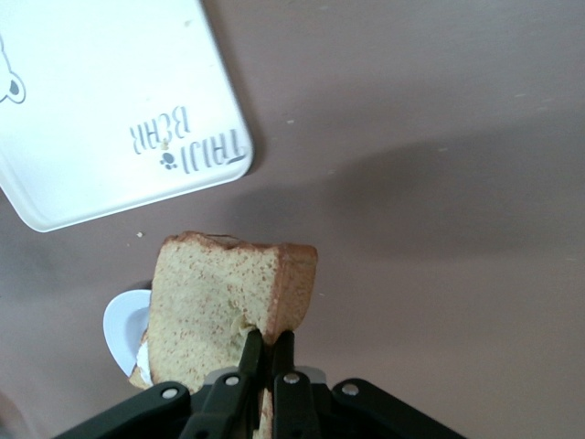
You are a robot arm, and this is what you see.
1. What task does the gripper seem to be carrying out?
It seems to be gripping and moving a piece of bread.
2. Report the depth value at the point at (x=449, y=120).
~28.2 cm.
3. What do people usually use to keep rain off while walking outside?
An umbrella
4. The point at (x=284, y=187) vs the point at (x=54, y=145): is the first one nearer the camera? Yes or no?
Yes.
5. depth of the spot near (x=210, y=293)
~16.1 cm.
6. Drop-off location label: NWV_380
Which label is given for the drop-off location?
NWV_380
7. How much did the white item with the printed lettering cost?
Can't tell from the photo
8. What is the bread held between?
The black gripper jaws
